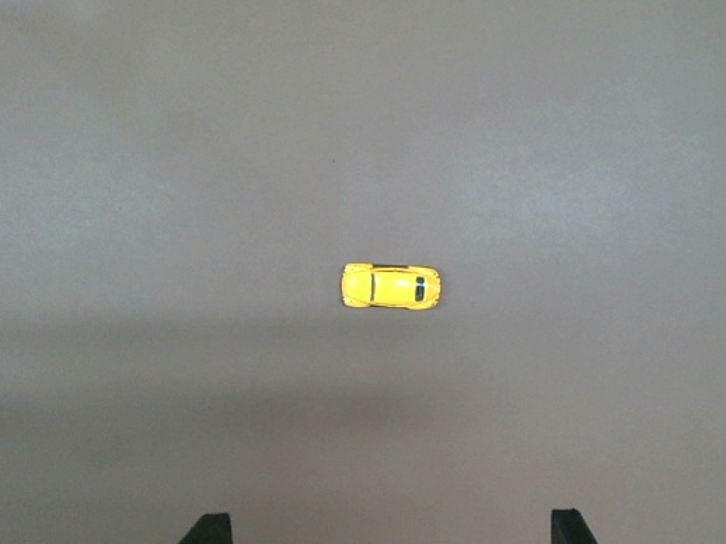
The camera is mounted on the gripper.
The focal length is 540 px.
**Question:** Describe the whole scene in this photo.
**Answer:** A small yellow toy car, seen from above, sits alone on a plain grey surface. The surface has soft patches of glare and some darker, blurry bands. Two dark gripper tips poke in at the bottom edge.

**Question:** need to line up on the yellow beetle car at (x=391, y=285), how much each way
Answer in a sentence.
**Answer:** Shift 2.4 cm to the left and 5.1 cm up.

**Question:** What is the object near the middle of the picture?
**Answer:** It is a toy car.

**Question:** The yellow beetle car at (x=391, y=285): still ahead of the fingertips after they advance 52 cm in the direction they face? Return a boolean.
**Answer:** False

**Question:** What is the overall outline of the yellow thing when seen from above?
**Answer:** It is an elongated shape with rounded ends.

